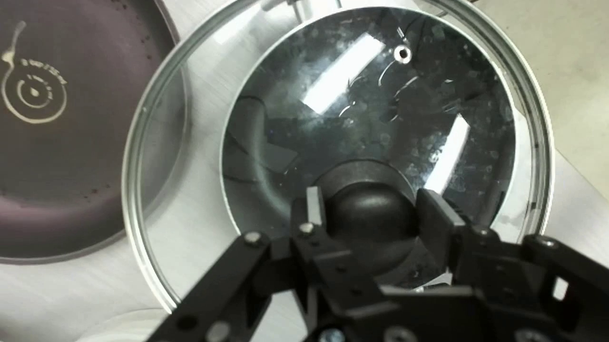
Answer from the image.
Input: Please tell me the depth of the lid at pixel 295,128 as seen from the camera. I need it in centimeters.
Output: about 21.1 cm
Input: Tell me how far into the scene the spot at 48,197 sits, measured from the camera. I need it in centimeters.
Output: about 35.6 cm
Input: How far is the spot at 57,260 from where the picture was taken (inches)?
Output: about 13.1 in
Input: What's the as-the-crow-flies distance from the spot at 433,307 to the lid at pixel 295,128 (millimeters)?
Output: about 140 mm
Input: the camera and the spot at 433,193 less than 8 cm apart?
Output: no
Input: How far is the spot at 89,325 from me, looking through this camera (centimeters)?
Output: about 40.1 cm
